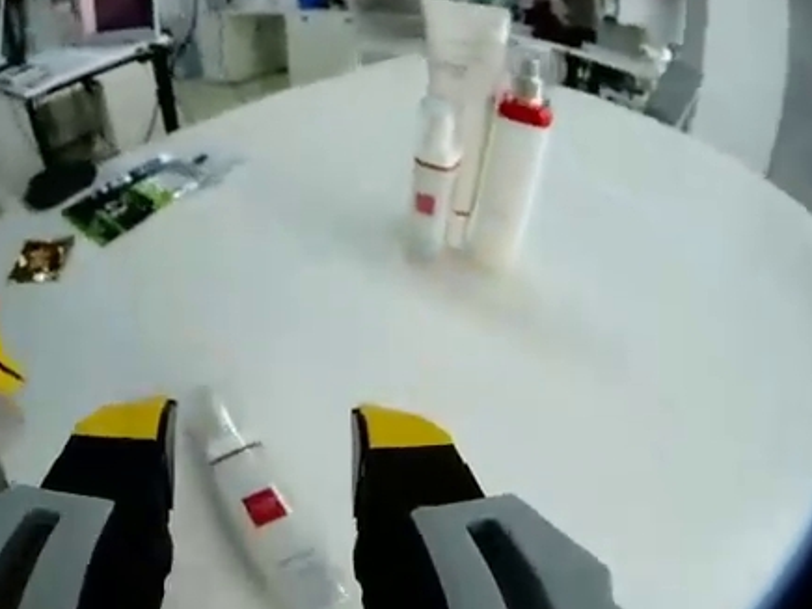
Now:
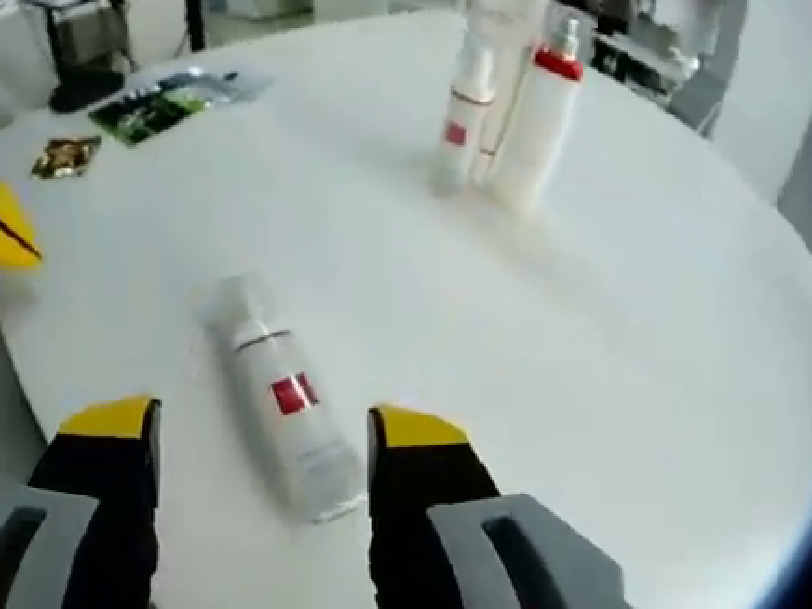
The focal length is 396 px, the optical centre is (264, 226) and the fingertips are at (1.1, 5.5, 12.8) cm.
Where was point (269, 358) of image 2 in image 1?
[243, 469]
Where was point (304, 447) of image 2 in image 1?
[282, 555]
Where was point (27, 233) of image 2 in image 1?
[4, 357]
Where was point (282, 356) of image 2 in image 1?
[256, 466]
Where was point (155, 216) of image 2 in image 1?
[128, 322]
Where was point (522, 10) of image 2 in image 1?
[480, 56]
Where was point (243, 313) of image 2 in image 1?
[215, 426]
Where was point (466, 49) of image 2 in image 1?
[425, 114]
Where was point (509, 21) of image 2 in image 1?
[466, 74]
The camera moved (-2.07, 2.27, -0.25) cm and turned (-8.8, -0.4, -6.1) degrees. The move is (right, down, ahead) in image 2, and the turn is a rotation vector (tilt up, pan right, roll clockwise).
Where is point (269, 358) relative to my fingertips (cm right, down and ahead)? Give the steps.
Same point in image 1: (243, 469)
Lens distortion: too large to triangulate
Depth ≈ 15.7 cm
Right of the camera ≈ 0.2 cm
Down from the camera ≈ 5.4 cm
Offset = (right, down, depth) - fingertips = (0.2, 5.4, 15.7) - (1.1, 5.5, 12.8) = (-0.9, -0.1, 2.9) cm
Is that point where the fingertips would close? no
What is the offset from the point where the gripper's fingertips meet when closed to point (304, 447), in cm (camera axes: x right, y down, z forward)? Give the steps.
Same point in image 1: (282, 555)
Lens distortion: too large to triangulate
Depth ≈ 12.9 cm
Right of the camera ≈ 1.5 cm
Down from the camera ≈ 8.1 cm
Offset = (right, down, depth) - fingertips = (1.5, 8.1, 12.9) - (1.1, 5.5, 12.8) = (0.4, 2.6, 0.1) cm
Is that point where the fingertips would close? no
